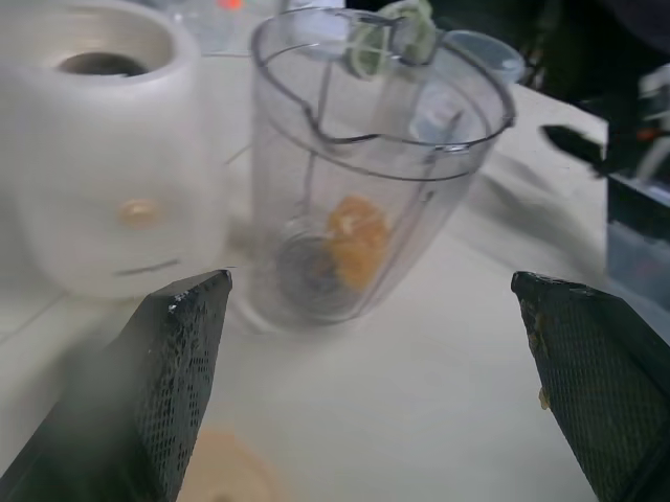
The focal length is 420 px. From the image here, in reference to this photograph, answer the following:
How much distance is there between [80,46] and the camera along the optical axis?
233mm

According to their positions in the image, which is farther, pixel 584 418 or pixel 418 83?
pixel 418 83

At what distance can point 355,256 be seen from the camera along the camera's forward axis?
23.2cm

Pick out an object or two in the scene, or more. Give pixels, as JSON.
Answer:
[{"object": "jar", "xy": [366, 167]}]

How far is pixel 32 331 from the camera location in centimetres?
26.0

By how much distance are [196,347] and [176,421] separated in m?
0.014

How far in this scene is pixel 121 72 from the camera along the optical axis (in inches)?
9.34

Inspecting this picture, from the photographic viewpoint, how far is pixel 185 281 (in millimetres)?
86

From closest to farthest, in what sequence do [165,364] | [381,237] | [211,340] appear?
[165,364]
[211,340]
[381,237]

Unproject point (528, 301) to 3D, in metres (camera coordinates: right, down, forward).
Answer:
(0.044, 0.011, 0.091)

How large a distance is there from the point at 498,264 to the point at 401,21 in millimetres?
234

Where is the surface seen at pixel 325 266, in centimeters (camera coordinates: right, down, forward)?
(-0.4, 0.8, 24.4)

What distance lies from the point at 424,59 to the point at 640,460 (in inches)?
9.03

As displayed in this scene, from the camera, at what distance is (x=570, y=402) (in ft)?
0.252

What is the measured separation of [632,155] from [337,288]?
0.283 m

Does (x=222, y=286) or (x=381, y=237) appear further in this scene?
(x=381, y=237)

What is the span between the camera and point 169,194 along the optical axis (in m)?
0.238

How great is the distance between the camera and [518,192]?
0.466 meters
